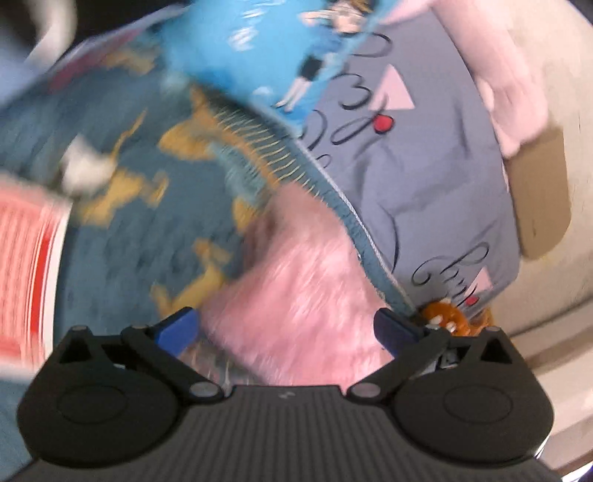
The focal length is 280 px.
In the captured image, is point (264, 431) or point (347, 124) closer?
point (264, 431)

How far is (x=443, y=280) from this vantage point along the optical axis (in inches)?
24.40

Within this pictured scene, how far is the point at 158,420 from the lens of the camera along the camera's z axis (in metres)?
0.04

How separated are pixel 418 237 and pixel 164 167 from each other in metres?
0.53

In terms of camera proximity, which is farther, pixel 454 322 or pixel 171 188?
pixel 454 322

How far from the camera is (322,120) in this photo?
0.48m

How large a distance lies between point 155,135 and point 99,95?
0.09 m

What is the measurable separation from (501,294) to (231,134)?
828 mm

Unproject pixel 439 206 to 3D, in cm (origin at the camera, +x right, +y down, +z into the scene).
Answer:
(33.6, -8.1, 53.2)

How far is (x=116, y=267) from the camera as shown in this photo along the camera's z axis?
17.1 cm

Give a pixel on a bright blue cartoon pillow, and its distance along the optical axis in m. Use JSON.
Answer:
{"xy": [267, 48], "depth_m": 0.284}

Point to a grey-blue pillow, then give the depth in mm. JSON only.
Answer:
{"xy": [426, 178], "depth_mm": 507}

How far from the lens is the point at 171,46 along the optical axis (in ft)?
0.81

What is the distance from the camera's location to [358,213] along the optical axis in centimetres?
55.4

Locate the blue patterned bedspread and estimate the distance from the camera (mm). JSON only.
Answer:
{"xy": [122, 222], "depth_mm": 192}

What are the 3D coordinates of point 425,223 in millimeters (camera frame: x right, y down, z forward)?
(308, -45, 554)

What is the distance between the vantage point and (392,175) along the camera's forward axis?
51.4 cm

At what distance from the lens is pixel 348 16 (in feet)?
0.91

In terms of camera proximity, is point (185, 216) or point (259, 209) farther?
point (259, 209)

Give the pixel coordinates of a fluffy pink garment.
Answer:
(296, 292)

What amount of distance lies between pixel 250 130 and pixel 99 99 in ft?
0.79

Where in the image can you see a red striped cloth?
[26, 267]
